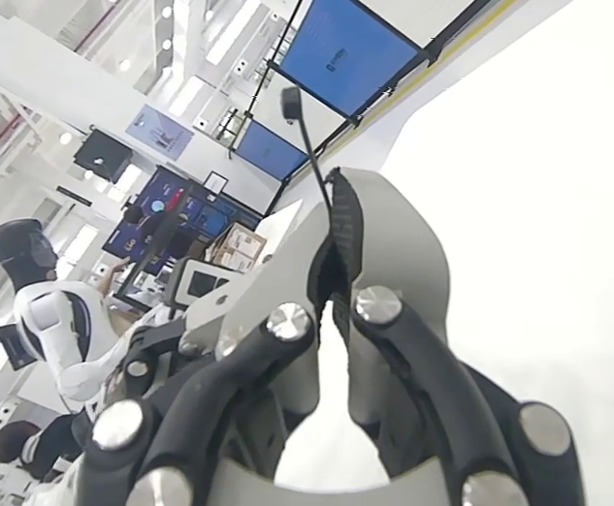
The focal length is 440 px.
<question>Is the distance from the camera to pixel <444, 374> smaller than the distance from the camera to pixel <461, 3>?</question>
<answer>yes</answer>
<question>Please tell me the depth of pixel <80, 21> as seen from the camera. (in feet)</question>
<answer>15.2</answer>
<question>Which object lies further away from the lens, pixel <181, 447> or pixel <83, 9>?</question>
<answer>pixel <83, 9></answer>
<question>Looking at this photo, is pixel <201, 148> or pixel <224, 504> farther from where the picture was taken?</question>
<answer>pixel <201, 148></answer>
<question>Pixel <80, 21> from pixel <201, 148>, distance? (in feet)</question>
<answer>7.0</answer>
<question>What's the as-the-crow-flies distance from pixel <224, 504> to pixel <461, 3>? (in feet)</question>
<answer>8.6</answer>
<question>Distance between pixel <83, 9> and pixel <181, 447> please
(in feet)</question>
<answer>18.4</answer>
